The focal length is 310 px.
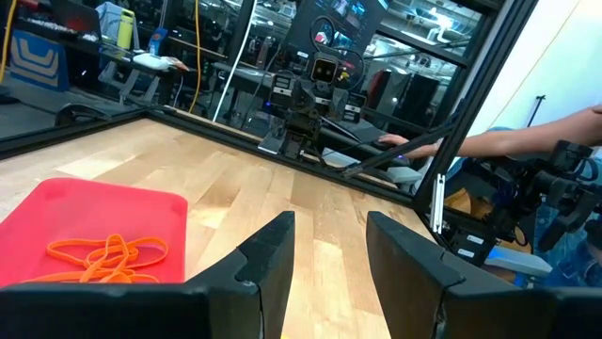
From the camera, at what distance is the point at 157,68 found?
6.782ft

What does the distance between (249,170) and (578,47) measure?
3.372 m

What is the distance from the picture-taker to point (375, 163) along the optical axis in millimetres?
788

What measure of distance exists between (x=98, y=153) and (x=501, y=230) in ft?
3.119

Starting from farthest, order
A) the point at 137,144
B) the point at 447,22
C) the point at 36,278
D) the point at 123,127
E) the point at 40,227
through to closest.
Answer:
the point at 447,22 > the point at 123,127 > the point at 137,144 > the point at 40,227 > the point at 36,278

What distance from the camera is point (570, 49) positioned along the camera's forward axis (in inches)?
104.25

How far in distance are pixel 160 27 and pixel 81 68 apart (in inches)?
33.91

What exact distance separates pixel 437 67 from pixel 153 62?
3.048 metres

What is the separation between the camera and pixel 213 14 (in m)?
2.601

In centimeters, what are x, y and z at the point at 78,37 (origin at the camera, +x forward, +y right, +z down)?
(199.5, -149.1, -90.0)

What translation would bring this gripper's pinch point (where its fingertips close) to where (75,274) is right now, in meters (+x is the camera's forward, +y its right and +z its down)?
(0.161, -0.214, 0.072)

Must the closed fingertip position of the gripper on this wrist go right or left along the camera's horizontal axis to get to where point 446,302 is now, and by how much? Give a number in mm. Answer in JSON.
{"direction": "right", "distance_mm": 17}

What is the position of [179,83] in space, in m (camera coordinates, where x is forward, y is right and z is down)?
(2.193, -0.900, -0.649)

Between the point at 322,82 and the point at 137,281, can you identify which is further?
the point at 322,82

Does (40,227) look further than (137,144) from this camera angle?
No

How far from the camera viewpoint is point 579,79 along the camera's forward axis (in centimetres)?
266.4

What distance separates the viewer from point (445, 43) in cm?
345.2

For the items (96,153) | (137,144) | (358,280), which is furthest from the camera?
(137,144)

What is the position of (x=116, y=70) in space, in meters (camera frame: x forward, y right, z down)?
(2.654, -1.649, -0.905)

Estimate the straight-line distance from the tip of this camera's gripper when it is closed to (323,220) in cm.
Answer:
44.8

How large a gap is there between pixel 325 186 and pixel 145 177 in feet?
1.292

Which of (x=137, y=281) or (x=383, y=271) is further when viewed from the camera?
(x=137, y=281)

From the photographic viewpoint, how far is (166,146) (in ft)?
2.013

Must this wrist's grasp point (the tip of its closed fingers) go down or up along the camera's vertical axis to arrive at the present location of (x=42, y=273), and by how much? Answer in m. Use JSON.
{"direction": "down", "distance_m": 0.068}

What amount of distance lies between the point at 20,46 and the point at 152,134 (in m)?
2.827

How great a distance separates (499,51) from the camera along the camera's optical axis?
67.1 cm

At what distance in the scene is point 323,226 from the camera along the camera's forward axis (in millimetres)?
532
